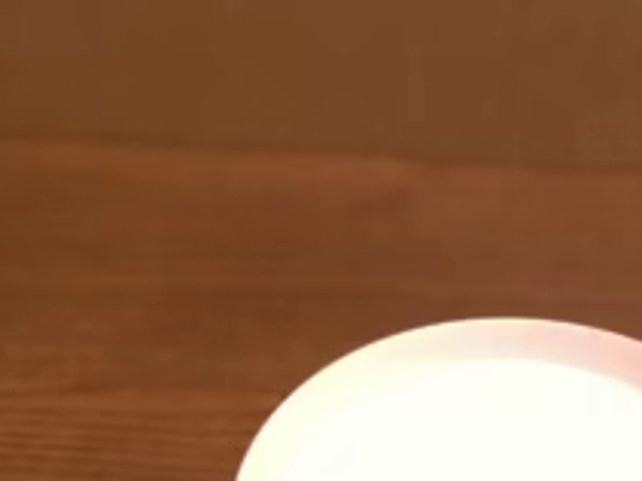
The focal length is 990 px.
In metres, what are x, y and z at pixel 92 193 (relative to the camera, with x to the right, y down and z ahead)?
(-0.124, -0.026, 0.583)

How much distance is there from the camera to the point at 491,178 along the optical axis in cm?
58.8

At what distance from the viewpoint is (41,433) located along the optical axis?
15.58 inches

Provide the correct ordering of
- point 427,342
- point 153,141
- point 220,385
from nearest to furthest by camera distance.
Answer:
point 427,342
point 220,385
point 153,141

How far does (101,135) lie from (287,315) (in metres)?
0.246

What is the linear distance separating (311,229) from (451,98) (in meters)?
0.133

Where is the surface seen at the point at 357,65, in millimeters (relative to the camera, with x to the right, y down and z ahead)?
(24, -105, 605)

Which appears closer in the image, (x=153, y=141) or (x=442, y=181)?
(x=442, y=181)

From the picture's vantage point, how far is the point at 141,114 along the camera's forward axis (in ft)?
2.110

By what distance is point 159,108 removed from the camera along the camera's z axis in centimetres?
64.0

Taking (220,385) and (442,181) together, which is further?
(442,181)

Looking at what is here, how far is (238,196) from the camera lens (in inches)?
22.61

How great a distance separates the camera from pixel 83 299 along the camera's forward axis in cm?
48.2

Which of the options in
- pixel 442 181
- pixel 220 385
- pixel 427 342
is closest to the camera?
pixel 427 342

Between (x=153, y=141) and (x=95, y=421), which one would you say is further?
(x=153, y=141)

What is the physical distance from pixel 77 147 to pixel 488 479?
1.281 ft

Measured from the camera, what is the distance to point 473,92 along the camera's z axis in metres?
0.598

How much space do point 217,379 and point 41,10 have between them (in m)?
0.306

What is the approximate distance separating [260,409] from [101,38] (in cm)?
31.1

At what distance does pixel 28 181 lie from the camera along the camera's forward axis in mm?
601

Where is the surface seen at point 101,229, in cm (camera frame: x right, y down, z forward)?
(-11.1, -0.5, 54.4)

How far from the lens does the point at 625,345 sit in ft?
1.175

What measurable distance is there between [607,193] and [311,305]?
206mm
